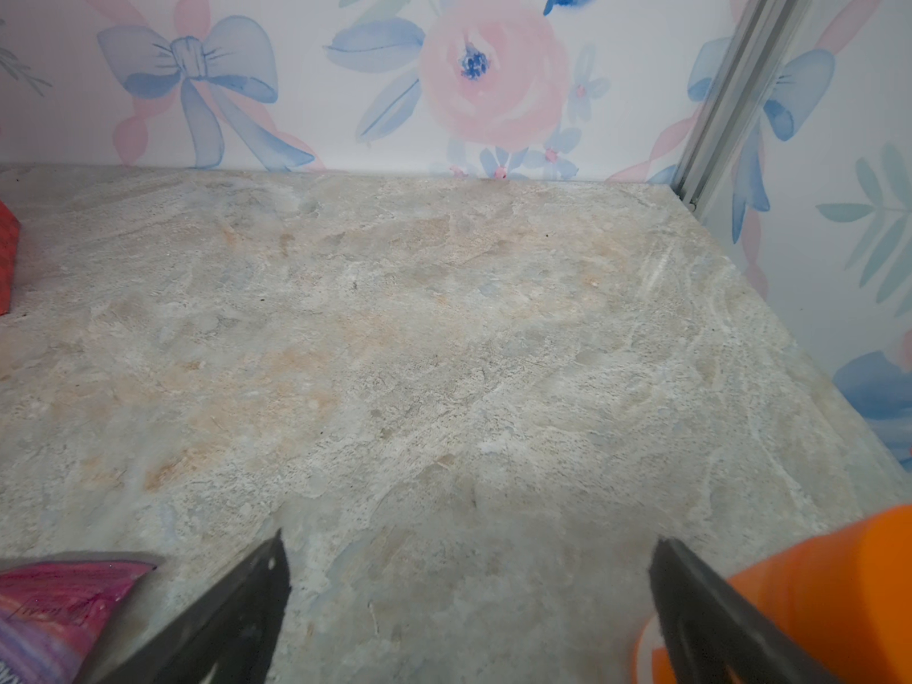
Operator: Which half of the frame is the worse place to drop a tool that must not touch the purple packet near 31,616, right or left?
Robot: Left.
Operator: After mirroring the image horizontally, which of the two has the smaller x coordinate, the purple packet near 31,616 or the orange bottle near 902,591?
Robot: The orange bottle.
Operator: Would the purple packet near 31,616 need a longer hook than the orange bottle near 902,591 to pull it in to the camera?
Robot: Yes.
